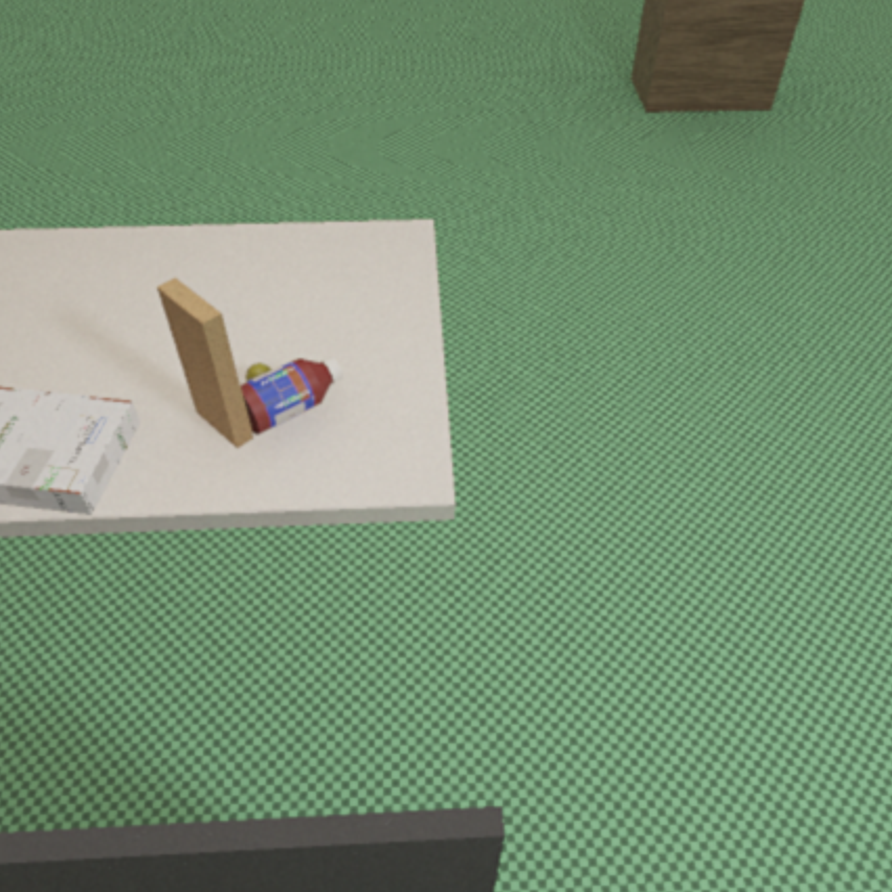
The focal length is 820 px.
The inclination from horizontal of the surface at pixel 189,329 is 89 deg.
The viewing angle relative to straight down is 42 deg.
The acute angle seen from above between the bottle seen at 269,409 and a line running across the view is 38 deg.
